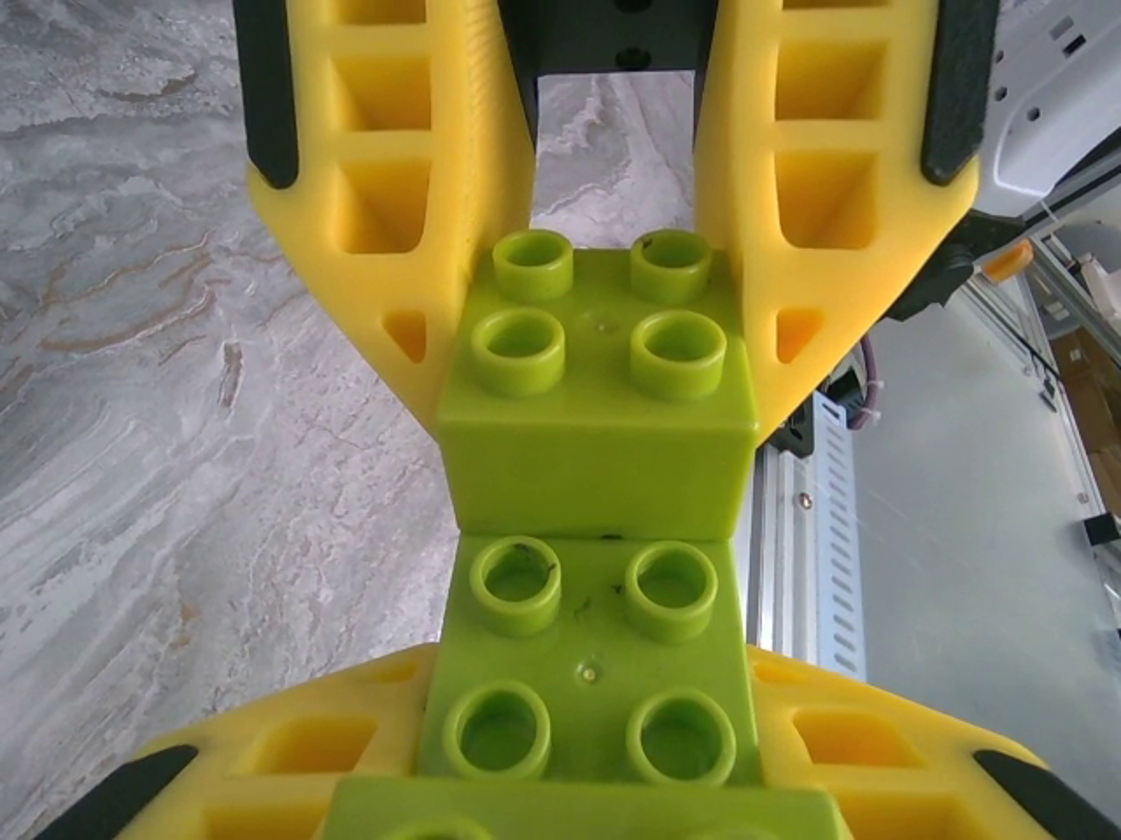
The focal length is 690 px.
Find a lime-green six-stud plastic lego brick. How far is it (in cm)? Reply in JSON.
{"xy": [598, 412], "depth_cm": 6.7}
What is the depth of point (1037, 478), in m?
0.66
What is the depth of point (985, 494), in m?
0.56
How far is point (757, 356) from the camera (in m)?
0.08
